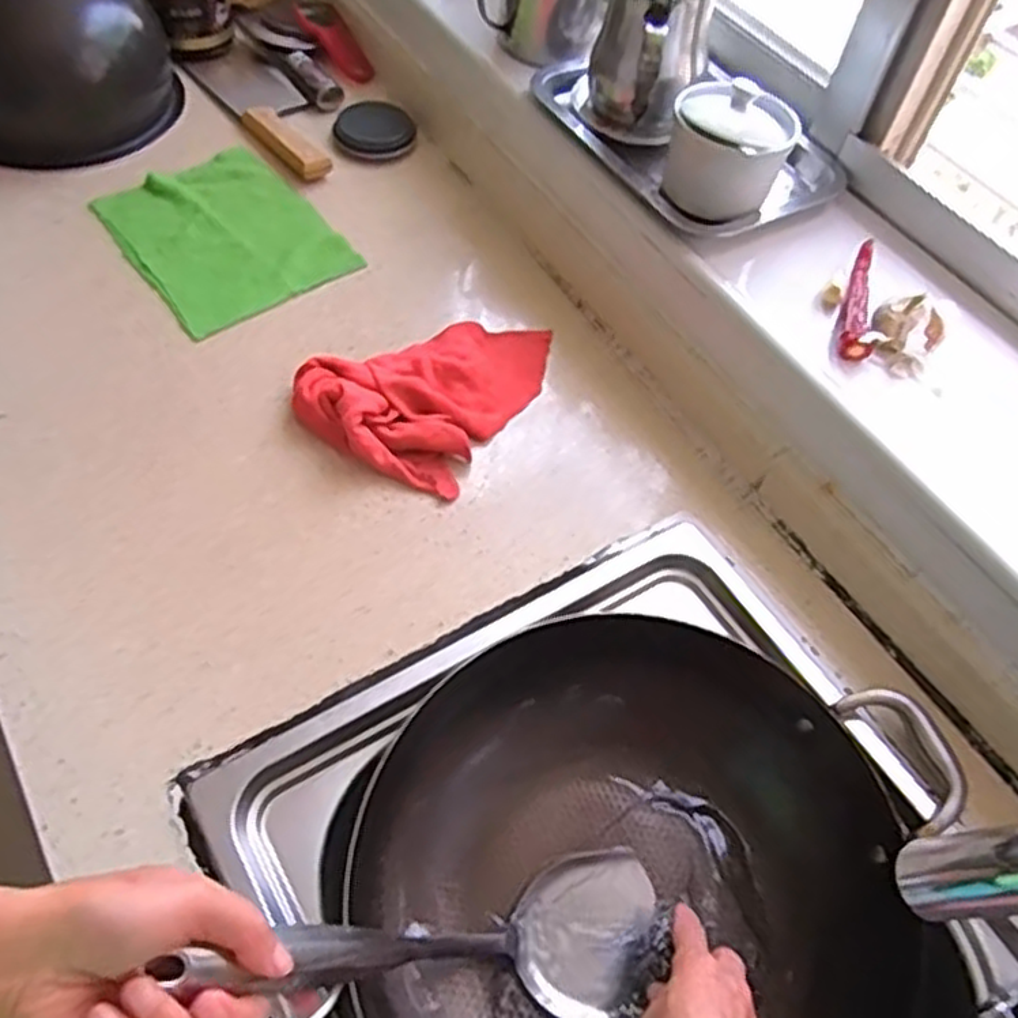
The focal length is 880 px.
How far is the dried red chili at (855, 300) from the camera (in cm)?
65.1
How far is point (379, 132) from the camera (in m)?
0.88
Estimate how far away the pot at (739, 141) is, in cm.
68.4
